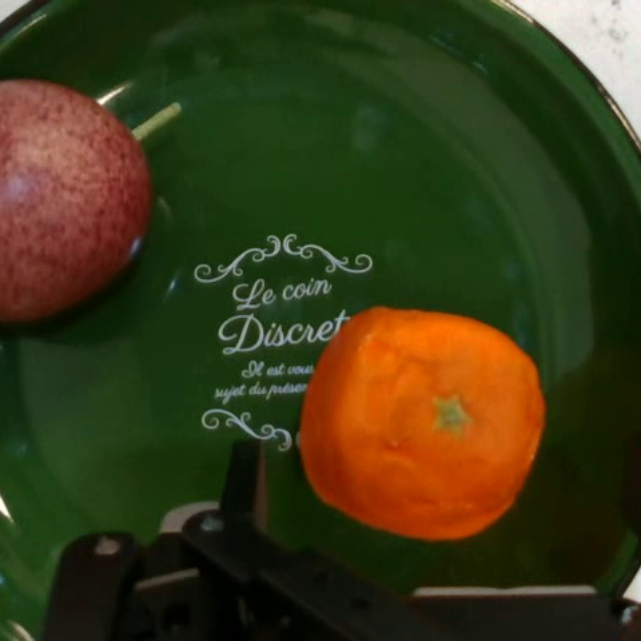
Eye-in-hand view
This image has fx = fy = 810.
farther from camera (the plate vs the mandarin) ... the plate
the mandarin grasp width ... 0.063 metres
measured distance the plate seen at (465, 175) to the mandarin seen at (425, 421) ... 0.091 metres
